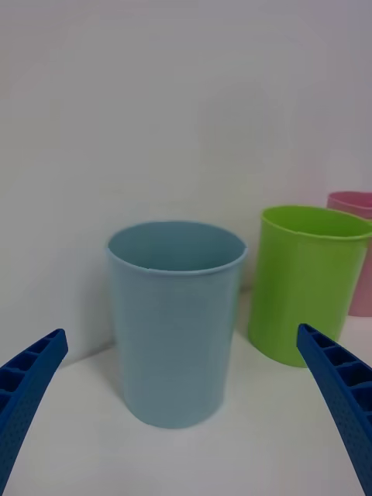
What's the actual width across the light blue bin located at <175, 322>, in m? 0.139 m
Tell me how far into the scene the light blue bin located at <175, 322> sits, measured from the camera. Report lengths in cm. 31.1 cm or so.
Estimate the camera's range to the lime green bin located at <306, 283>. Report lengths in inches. I'd say 16.7 in.
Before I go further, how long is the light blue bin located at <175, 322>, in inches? 10.5 in, roughly.
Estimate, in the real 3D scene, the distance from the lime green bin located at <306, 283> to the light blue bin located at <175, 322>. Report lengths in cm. 21.5 cm or so.
